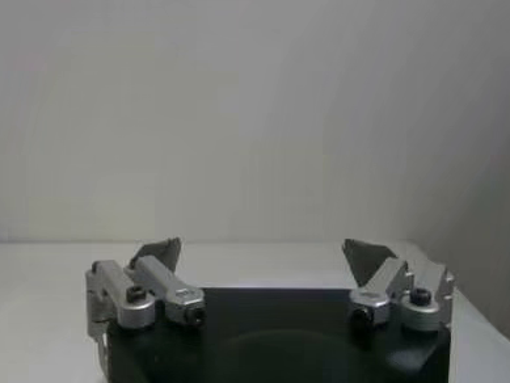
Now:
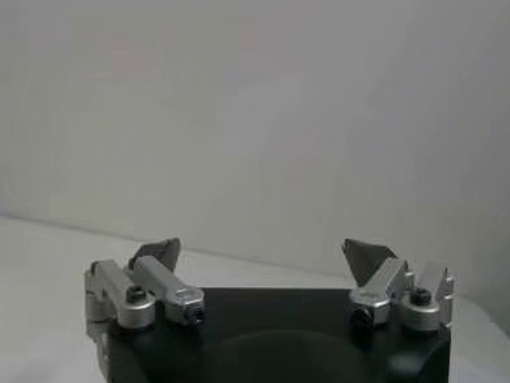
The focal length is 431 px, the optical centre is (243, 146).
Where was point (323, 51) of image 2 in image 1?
[259, 61]
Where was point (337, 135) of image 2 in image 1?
[282, 128]
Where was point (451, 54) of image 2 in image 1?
[362, 48]
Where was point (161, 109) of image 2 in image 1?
[132, 129]
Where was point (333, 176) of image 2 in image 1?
[284, 162]
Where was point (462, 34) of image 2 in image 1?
[368, 31]
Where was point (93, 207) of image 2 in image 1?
[86, 222]
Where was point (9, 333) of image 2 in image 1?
[40, 329]
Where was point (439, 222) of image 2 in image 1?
[376, 185]
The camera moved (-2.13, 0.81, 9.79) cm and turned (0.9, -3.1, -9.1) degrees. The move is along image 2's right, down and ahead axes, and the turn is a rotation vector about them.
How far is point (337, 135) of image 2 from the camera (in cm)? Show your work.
In image 1: (282, 128)
Lens distortion: small
Without the rotation = (282, 128) rotated by (-0.9, 3.1, 9.1) degrees = (307, 143)
Parallax in x = 307 - 337 = -30 px
Pixels from centre = 307 - 243 = 64 px
Depth = (focal length * move right - pixels from centre * move ahead) / parallax = (431 * (-2.13) - 64 * 9.79) / (-30) = (-918.03 - 626.56) / (-30) = -1544.59 / (-30) = 51.5 cm
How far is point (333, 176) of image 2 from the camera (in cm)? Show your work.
In image 1: (284, 162)
Lens distortion: small
Without the rotation = (284, 162) rotated by (-0.9, 3.1, 9.1) degrees = (304, 177)
Parallax in x = 304 - 333 = -29 px
Pixels from centre = 304 - 243 = 61 px
Depth = (focal length * move right - pixels from centre * move ahead) / parallax = (431 * (-2.13) - 61 * 9.79) / (-29) = (-918.03 - 597.19) / (-29) = -1515.22 / (-29) = 52.2 cm
